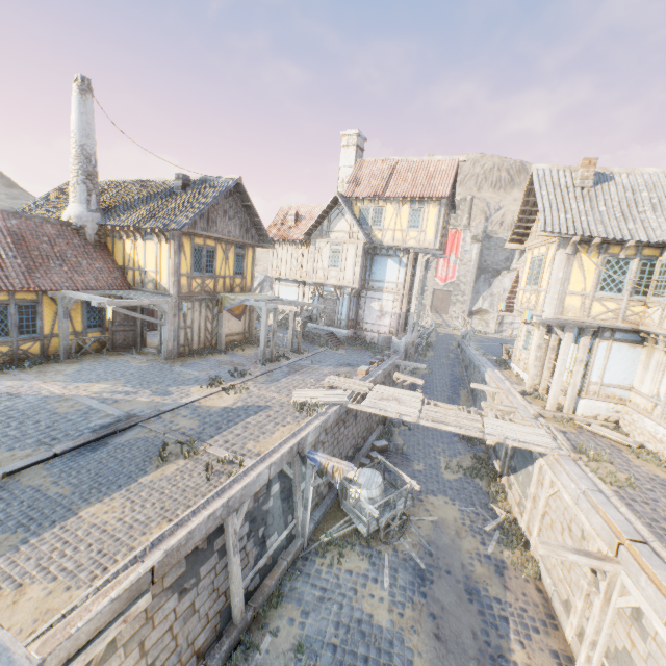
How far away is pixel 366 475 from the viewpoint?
35.1ft

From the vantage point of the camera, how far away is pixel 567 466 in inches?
371

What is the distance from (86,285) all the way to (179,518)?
1259 cm

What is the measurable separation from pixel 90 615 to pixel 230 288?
1561 cm

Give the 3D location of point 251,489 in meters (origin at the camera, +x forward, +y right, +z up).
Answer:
(7.49, -1.84, -3.52)

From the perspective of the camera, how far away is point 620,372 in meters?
12.8

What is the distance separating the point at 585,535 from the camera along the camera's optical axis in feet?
26.4

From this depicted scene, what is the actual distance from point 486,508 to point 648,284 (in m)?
9.92

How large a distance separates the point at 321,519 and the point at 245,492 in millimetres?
4738

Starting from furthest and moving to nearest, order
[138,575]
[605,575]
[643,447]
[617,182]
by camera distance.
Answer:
[617,182]
[643,447]
[605,575]
[138,575]

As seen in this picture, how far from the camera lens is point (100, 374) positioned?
12.9 m

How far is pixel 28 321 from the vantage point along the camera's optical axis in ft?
42.3

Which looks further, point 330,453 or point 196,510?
point 330,453

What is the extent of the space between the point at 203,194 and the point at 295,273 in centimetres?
1099

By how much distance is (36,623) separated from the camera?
14.0ft

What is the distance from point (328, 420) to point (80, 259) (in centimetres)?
1331

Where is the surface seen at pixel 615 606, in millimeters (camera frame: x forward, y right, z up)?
(6727, 5707, -5518)

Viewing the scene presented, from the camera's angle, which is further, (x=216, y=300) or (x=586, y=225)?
(x=216, y=300)

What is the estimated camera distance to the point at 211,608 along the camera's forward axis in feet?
22.0

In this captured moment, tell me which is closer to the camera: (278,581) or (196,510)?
(196,510)

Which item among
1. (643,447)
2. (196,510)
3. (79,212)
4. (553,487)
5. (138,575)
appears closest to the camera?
(138,575)

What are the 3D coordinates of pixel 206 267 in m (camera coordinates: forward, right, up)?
(16.66, -6.32, 3.25)

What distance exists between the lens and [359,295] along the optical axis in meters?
23.6
